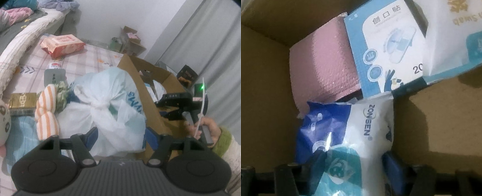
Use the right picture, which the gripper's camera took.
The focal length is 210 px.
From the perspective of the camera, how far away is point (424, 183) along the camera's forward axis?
78mm

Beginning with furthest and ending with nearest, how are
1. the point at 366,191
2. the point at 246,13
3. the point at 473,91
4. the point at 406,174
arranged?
the point at 246,13
the point at 473,91
the point at 366,191
the point at 406,174

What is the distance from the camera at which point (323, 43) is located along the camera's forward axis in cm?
23.2

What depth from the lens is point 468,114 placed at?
0.496 feet

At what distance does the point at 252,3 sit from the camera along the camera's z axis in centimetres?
20.4

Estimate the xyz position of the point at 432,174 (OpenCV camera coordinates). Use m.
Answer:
(0.032, 0.033, 0.086)

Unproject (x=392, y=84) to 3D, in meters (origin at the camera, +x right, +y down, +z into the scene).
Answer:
(0.026, -0.011, 0.176)

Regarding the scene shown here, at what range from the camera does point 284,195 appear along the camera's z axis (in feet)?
0.22

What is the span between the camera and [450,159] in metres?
0.15

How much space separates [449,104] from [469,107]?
0.056 ft

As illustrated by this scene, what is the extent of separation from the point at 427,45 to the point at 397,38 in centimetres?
4.1

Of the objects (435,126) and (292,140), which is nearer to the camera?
(435,126)

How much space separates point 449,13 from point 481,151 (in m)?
0.10

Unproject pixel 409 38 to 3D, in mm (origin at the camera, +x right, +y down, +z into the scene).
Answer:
(43, -53, 178)

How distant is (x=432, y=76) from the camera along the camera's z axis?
5.76 inches

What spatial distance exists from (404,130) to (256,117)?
0.466 ft

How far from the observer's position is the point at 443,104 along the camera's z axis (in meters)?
0.17

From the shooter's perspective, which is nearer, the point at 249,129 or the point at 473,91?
the point at 473,91

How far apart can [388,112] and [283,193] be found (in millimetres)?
92

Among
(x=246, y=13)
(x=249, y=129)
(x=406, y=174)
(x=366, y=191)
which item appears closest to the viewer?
(x=406, y=174)

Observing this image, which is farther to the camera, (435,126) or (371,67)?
(371,67)

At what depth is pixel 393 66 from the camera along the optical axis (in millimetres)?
181

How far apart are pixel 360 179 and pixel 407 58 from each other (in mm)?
106
